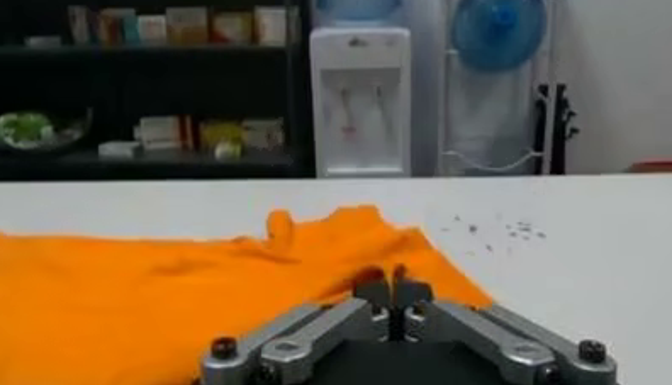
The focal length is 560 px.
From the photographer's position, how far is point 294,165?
1841mm

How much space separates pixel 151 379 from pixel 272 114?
68.09 inches

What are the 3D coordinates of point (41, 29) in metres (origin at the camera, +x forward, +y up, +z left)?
(2.055, 0.594, 1.070)

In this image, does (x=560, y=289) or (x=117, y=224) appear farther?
(x=117, y=224)

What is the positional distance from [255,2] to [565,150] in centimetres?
122.5

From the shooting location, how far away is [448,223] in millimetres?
609

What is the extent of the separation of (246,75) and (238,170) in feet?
1.27

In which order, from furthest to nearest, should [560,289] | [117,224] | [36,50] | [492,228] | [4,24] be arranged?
[4,24]
[36,50]
[117,224]
[492,228]
[560,289]

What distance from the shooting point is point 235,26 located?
6.111 ft

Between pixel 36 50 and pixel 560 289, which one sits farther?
pixel 36 50

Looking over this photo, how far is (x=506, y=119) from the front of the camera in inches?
77.73

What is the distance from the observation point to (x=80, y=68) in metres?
2.07

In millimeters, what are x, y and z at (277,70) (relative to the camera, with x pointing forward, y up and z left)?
(1999, 437, 207)

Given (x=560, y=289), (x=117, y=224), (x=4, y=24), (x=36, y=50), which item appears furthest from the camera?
(x=4, y=24)

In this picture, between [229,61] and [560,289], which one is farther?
[229,61]

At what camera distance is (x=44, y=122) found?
6.313ft

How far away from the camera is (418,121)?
6.496 ft

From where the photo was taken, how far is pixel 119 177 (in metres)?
2.13

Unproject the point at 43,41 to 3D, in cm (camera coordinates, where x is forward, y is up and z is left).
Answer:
(194.4, 52.0, 100.5)

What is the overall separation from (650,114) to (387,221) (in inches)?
66.92

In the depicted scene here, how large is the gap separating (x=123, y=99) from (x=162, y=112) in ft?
0.50

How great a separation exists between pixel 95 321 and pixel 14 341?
5.8 cm

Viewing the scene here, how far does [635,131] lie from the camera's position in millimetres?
1943
